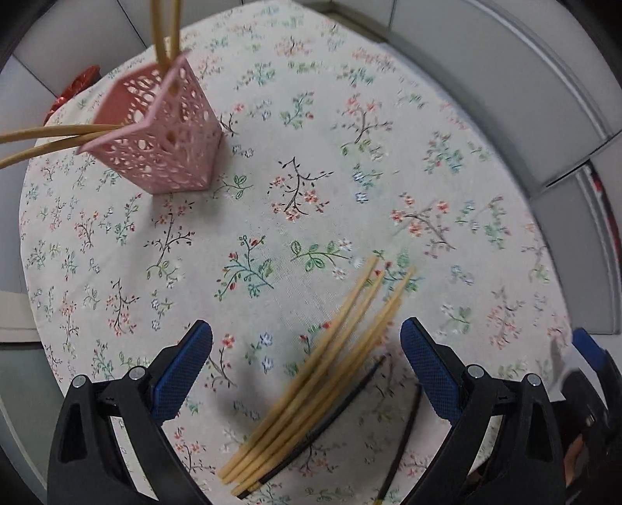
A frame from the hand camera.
Find the depth of the pink basket at pixel (x=163, y=128).
Answer:
Around 10.8 cm.
Compute the depth of the spot at pixel (x=191, y=404) in camera coordinates.
Answer:
Around 15.8 cm.
Compute the depth of the spot at pixel (x=409, y=183) in camera coordinates.
Answer:
Around 17.9 cm.
Of the spot at pixel (x=392, y=327) and the table at pixel (x=311, y=174), which is a longer way from the camera?
Answer:
The table at pixel (x=311, y=174).
So how far away from us is the spot at pixel (x=259, y=338) in this picture?
Answer:
Around 16.6 cm.
What is the distance between the camera and the spot at pixel (x=319, y=245)?
Answer:
Around 17.6 cm.
